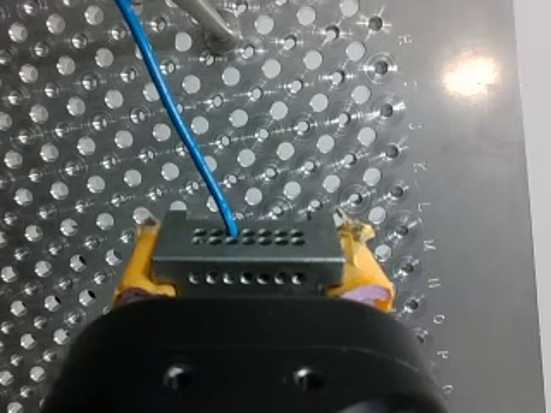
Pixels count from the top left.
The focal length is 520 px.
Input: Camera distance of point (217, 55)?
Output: 282 mm
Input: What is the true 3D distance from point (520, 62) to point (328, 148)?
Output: 115 mm
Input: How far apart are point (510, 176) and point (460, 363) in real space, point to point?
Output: 111 mm
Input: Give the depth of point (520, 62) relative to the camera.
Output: 294 mm
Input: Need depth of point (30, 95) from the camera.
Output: 270 mm
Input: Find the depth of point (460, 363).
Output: 306 mm
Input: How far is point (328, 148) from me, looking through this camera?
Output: 288 mm
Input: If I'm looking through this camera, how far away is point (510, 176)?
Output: 287 mm
